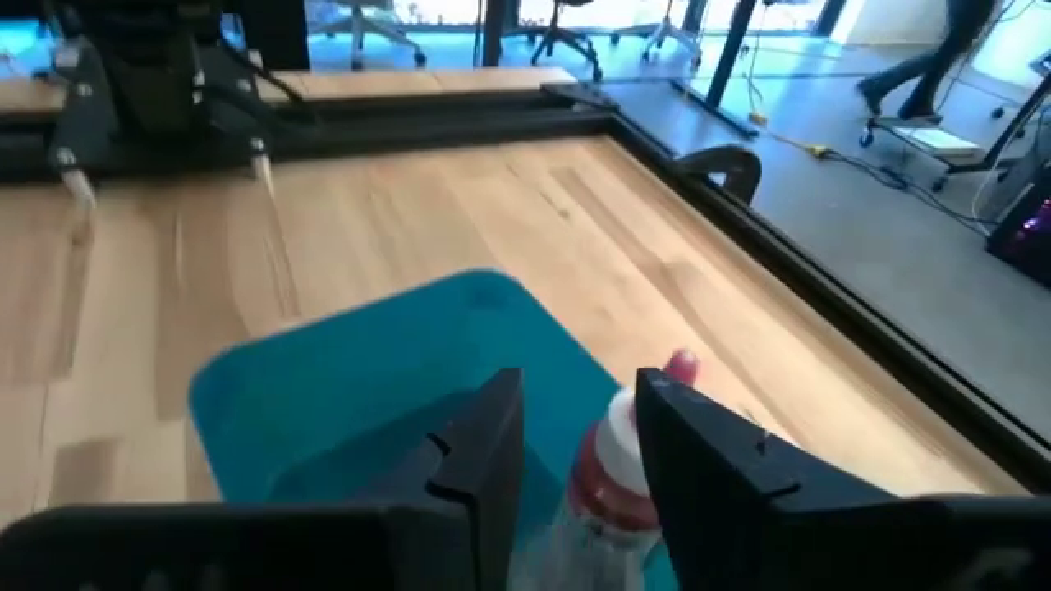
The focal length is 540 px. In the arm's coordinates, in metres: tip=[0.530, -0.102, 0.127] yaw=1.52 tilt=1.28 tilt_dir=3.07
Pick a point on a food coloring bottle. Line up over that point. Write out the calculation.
Food coloring bottle: at (616, 470)
Spot straight below the gripper: below the picture
Gap right in the picture: about 0.015 m
Gap up in the picture: about 0.008 m
Picture right, in the arm's axes = (cos(yaw), sin(yaw)) = (cos(1.52), sin(1.52)) = (0.051, 0.999)
Picture up, in the arm's axes = (-sin(yaw), cos(yaw)) = (-0.999, 0.051)
Move = gap right * picture right + gap up * picture up = 0.015 * (0.051, 0.999) + 0.008 * (-0.999, 0.051) = (-0.007, 0.015) m
Target = tip + move = (0.530, -0.102) + (-0.007, 0.015) = (0.523, -0.087) m
Distance to move = sqrt((-0.007)^2 + 0.015^2) = 0.017 m
Lined up before moving (within 0.02 m)? 0.017 < 0.02, so yes
